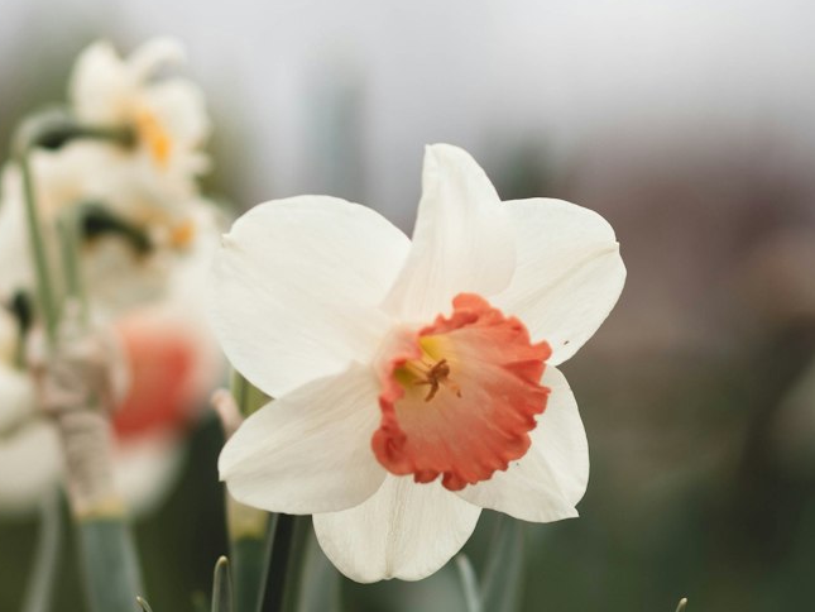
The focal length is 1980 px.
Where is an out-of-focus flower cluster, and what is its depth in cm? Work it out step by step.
Pixel: (118, 286)
Opposite edges: (23, 510), (163, 39)
Span in pixels = √((163 - 23)² + (510 - 39)²) = 491 px
Physical span ≈ 13.5 cm
Distance from the camera = focal length · physical span / span in pixels = 1980 · 13.5 / 491 = 54.4 cm
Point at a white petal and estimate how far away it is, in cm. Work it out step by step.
Pixel: (303, 288)
Opposite edges: (236, 368), (369, 209)
Span in pixels = √((369 - 236)² + (368 - 209)²) = 207 px
Physical span ≈ 4.0 cm
Distance from the camera = focal length · physical span / span in pixels = 1980 · 4.0 / 207 = 38.3 cm
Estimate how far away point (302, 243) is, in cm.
38.3
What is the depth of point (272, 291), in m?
0.382
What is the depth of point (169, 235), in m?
0.539
